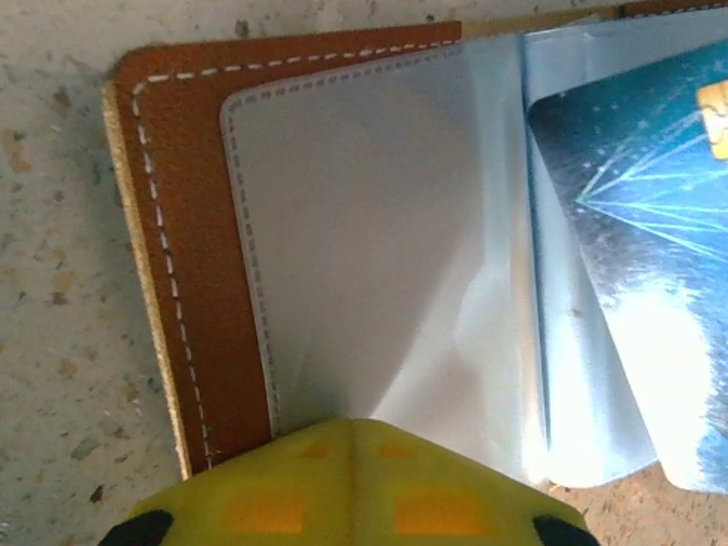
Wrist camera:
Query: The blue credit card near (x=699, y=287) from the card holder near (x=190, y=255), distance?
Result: 78mm
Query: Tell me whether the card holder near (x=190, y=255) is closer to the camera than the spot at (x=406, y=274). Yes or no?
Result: yes
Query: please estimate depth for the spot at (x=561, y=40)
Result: 100mm
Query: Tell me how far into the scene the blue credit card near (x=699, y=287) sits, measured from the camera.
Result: 93mm
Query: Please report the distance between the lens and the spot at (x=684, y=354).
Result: 98mm
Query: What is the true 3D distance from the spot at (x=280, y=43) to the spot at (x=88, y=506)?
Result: 66mm
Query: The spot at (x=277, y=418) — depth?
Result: 82mm
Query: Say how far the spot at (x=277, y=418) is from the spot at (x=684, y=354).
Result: 68mm
